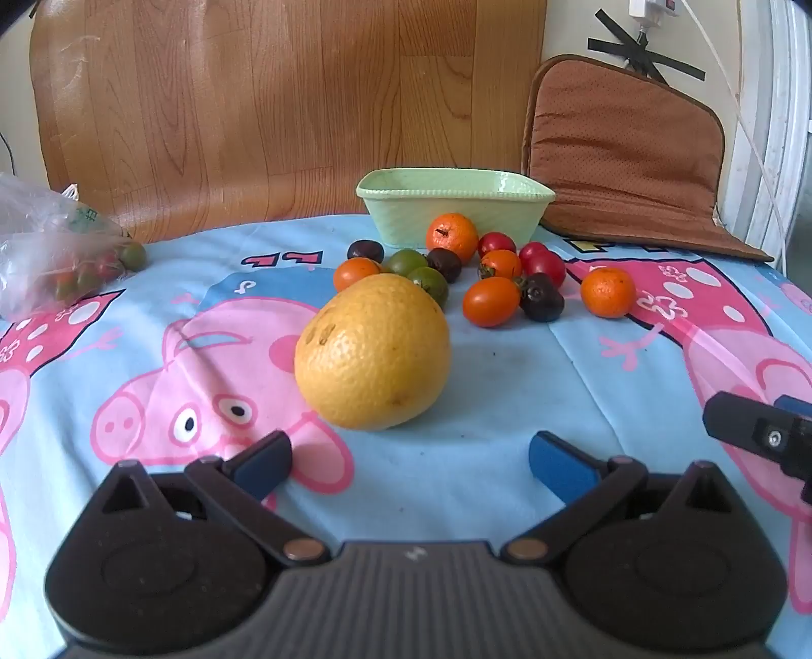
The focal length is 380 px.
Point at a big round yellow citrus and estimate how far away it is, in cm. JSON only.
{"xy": [373, 355], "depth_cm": 12.7}
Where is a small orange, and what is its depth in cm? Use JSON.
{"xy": [607, 289], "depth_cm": 21.3}
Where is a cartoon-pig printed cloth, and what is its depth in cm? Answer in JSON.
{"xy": [173, 367], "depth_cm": 18.8}
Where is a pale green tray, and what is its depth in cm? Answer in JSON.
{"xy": [404, 199], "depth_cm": 28.1}
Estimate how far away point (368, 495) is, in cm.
13.4
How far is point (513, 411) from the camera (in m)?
0.167
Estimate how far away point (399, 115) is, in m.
0.399
